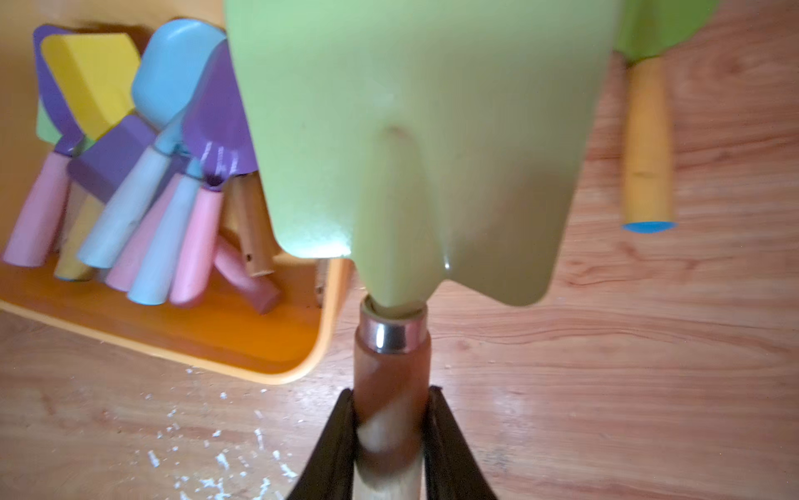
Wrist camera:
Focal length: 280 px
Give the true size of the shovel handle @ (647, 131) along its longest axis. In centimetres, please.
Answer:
10
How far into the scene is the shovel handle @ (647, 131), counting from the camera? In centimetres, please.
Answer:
17
